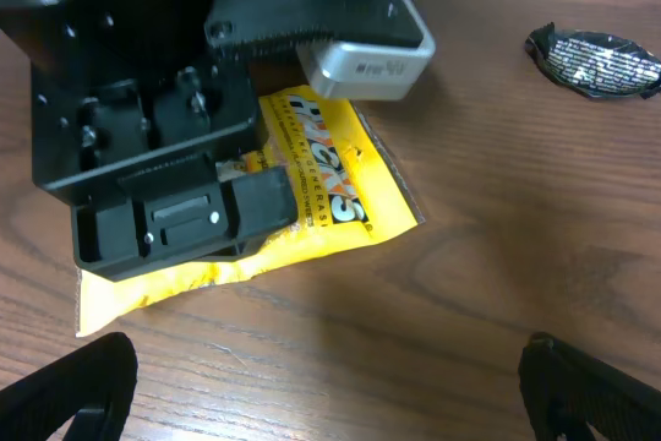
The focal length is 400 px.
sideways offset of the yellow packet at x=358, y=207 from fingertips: Right: 1.5 centimetres
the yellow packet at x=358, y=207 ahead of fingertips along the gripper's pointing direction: 10.7 centimetres
